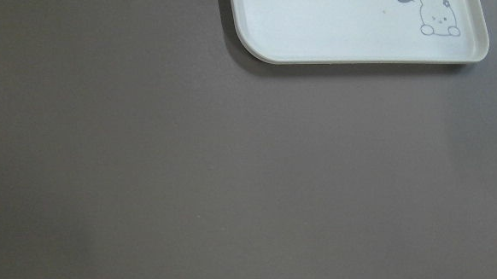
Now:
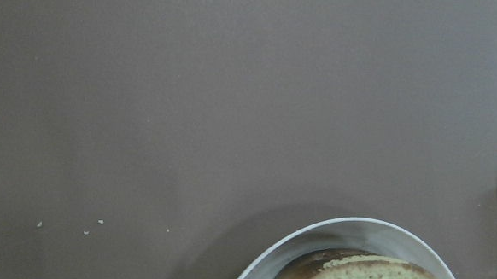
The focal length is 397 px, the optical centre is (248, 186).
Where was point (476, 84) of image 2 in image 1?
out of view
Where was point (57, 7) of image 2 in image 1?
[228, 189]
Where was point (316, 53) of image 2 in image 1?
[388, 187]
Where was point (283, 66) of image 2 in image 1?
[368, 201]
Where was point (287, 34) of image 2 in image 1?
[368, 177]
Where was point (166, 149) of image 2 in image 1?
[301, 276]
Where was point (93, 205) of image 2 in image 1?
out of view
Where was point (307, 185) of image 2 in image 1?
out of view
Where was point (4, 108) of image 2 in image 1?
[205, 265]
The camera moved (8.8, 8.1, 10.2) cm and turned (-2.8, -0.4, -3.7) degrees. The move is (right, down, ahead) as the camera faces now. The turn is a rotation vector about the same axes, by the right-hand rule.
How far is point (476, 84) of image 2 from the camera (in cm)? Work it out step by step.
Match in image 1: out of view, so can't triangulate
Estimated depth ≈ 32.7 cm
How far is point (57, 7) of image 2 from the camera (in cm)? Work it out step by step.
Match in image 1: (228, 189)
Lens distortion: small
Without the rotation = (228, 189) rotated by (2.8, 0.4, 3.7) degrees = (231, 168)
Disparity in x = 231 - 57 = 174 px
Pixels from centre = 231 - 248 = -17 px
Depth = (focal length · move right - pixels from centre · move ahead) / disparity = (397 · 8.8 - (-17) · 10.2) / 174 = (3493.6 - (-173.4)) / 174 = 3667 / 174 = 21.1 cm
